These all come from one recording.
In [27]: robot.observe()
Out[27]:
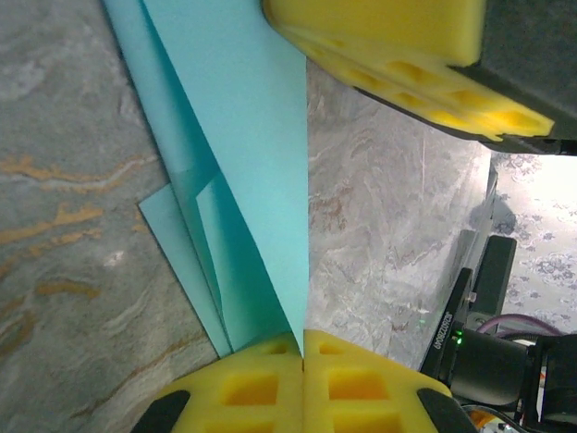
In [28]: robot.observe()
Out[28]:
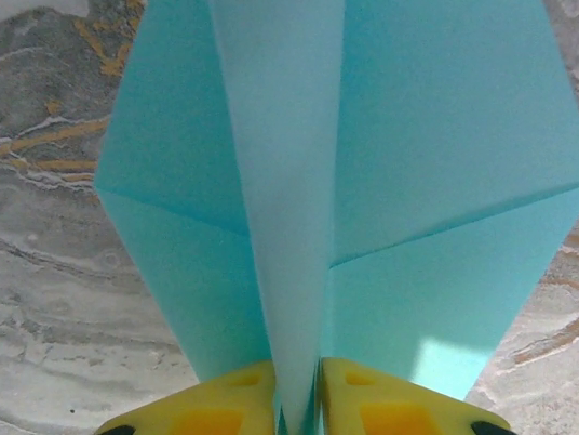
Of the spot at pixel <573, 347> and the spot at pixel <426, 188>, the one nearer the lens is the spot at pixel <426, 188>.
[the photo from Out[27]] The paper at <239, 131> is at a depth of 2.7 inches.
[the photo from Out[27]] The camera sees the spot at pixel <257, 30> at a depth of 2.8 inches.
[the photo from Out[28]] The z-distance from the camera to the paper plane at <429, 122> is 3.5 inches.
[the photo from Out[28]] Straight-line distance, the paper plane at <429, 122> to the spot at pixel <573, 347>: 3.0 inches.
